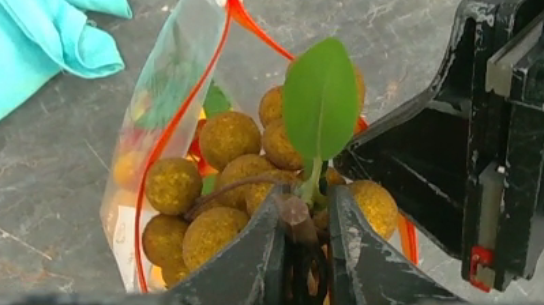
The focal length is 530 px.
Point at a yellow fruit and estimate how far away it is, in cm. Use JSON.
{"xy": [229, 135], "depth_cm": 19.4}
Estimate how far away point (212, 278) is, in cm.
8.6
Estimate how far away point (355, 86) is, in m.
0.158
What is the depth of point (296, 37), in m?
0.527
